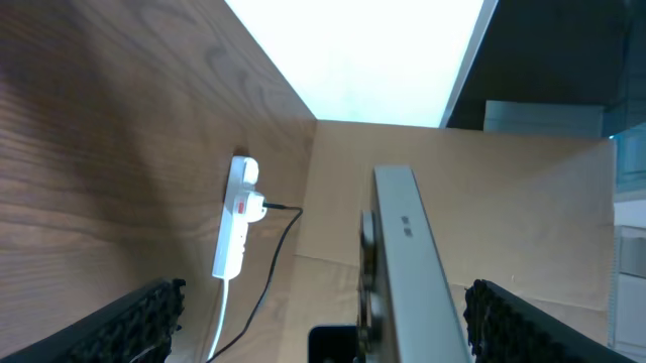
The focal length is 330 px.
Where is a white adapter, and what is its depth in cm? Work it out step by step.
Pixel: (243, 210)
Edge pixels: (232, 278), (253, 159)
Span in the image = √((253 − 232)² + (278 − 159)²) = 121 px
Physical span ≈ 20.9 cm
Depth = focal length × physical span ÷ span in the image = 330 × 20.9 ÷ 121 = 57.0 cm
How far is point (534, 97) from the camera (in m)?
0.84
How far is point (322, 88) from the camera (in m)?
0.78
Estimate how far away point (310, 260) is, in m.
0.94
